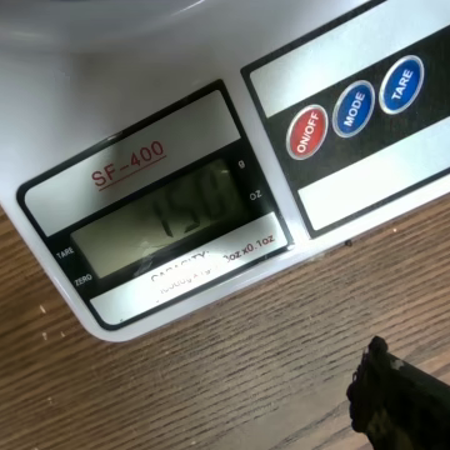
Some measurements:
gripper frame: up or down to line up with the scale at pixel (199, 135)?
Up.

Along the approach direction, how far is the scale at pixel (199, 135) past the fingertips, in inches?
About 1.7in.

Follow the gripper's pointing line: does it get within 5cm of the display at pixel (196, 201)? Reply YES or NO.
YES.

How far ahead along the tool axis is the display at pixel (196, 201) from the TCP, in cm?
About 4.2cm.

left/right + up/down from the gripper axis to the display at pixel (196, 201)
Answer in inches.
0.3in to the right, 1.0in up.

